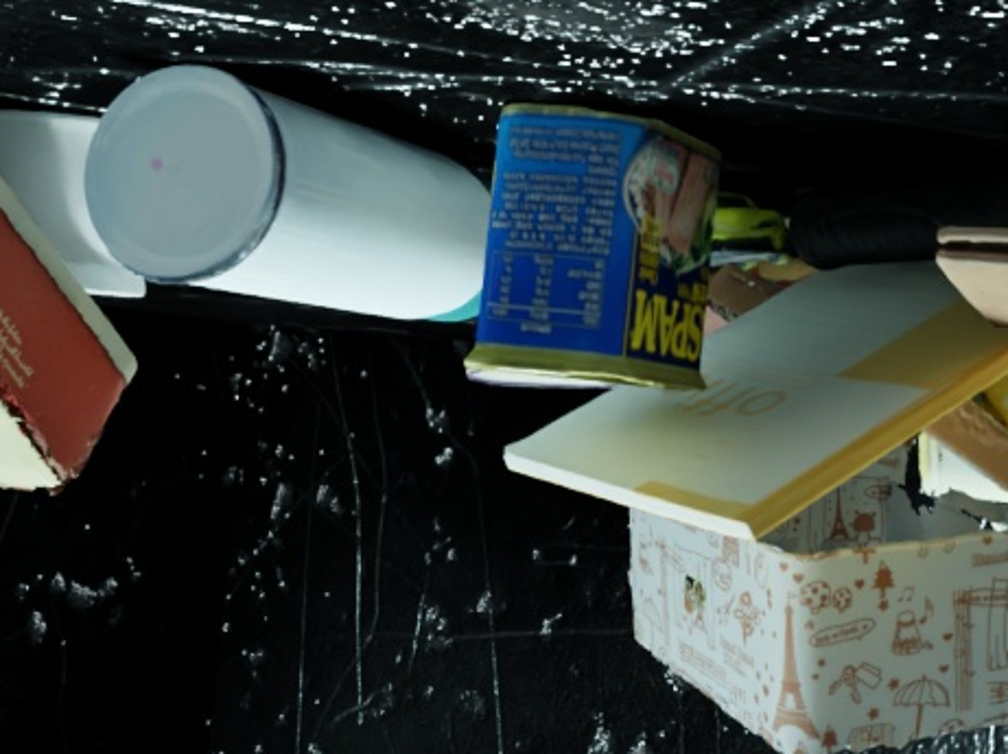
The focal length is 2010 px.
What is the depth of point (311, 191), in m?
0.669
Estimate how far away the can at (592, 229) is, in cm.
65.3
